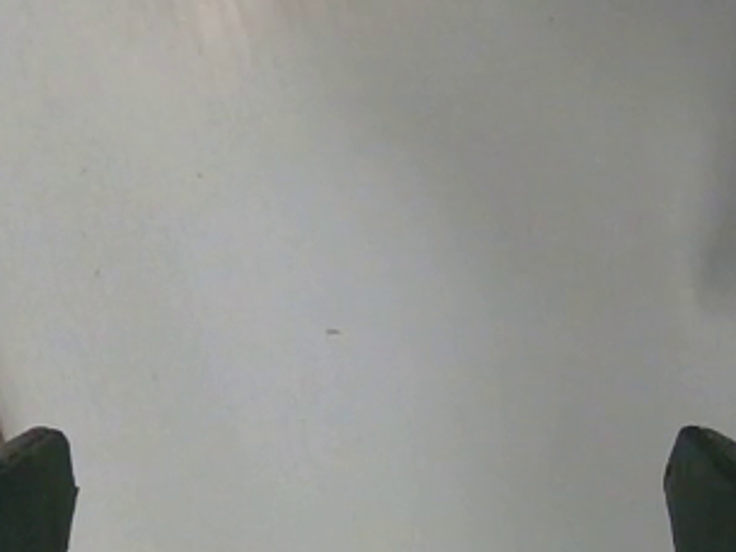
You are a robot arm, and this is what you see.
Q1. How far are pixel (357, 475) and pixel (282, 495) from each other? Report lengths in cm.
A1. 2.1 centimetres

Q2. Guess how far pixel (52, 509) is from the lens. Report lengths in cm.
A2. 13.8 centimetres

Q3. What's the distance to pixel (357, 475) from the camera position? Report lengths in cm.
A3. 20.7 centimetres

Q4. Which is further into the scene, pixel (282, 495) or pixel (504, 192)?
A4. pixel (282, 495)

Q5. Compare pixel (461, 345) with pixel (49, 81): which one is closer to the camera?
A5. pixel (461, 345)

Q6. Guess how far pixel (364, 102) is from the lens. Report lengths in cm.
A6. 18.9 centimetres

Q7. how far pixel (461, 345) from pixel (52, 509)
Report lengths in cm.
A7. 7.9 centimetres

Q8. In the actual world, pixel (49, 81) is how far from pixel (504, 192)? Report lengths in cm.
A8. 11.2 centimetres

